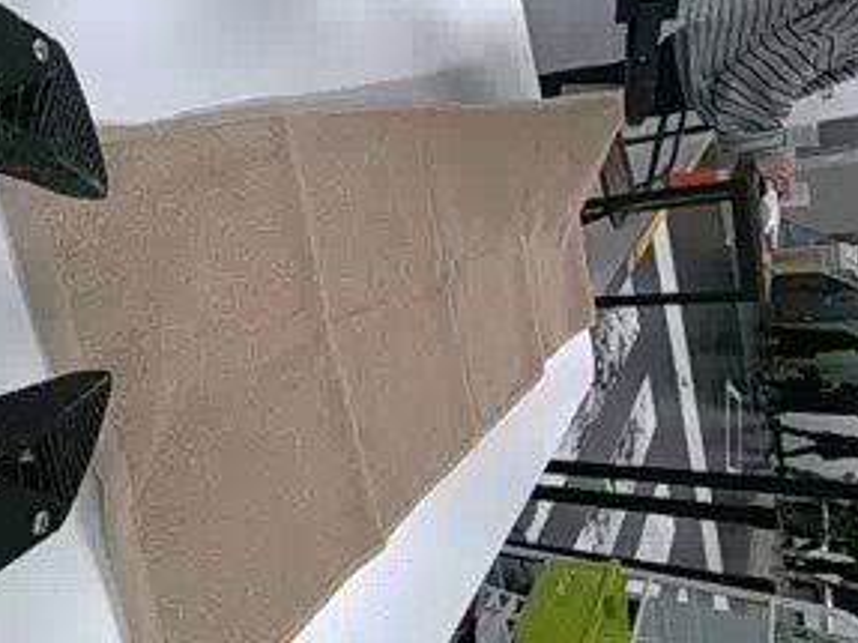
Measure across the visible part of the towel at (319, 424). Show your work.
Actual span ~ 34.1 cm
Opposite edges: (309, 109), (325, 596)
Span in the image = sqrt((325 - 309)**2 + (596 - 109)**2) = 487 px
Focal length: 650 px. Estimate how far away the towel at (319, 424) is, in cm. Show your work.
Depth = focal length * actual span / span in the image = 650 * 34.1 / 487 = 45.5 cm
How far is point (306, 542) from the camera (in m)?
0.43
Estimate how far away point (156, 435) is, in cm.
34.7
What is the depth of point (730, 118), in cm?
165.1
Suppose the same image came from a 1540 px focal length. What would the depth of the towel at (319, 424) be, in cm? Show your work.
Depth = focal length * actual span / span in the image = 1540 * 34.1 / 487 = 107.8 cm
